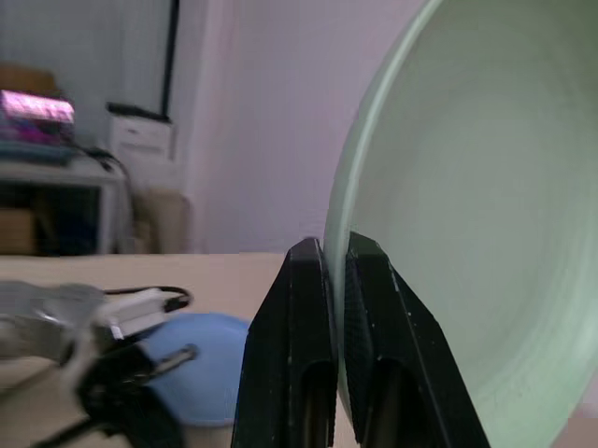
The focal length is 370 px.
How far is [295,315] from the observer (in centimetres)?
6.5

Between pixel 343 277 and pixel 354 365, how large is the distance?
1.8 cm

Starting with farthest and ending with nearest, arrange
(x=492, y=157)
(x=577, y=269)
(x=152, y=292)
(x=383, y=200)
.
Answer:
(x=152, y=292), (x=577, y=269), (x=492, y=157), (x=383, y=200)

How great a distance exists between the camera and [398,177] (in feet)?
0.360

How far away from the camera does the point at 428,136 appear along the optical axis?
0.114 meters

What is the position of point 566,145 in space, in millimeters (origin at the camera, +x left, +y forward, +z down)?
(-114, 152, -33)

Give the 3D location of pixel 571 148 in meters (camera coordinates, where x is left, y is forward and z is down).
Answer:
(-0.116, 0.153, -0.031)

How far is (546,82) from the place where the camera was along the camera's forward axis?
5.38 inches

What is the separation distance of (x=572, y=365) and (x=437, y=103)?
13.9 centimetres

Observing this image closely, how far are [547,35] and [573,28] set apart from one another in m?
0.011

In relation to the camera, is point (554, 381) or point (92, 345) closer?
point (554, 381)

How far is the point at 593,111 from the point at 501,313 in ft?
0.299

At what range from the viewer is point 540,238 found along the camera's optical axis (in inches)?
6.27

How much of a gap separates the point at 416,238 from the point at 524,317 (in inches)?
3.34

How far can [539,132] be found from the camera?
144mm

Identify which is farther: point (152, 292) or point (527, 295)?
point (152, 292)

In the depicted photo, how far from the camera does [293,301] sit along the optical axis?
0.221ft

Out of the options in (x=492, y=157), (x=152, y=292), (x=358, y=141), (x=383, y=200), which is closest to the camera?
(x=358, y=141)

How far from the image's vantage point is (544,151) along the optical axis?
5.83 inches

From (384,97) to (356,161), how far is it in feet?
0.046

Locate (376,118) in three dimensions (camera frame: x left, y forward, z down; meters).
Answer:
(-0.016, 0.074, -0.021)

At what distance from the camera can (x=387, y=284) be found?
7.0cm

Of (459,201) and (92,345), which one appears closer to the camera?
(459,201)
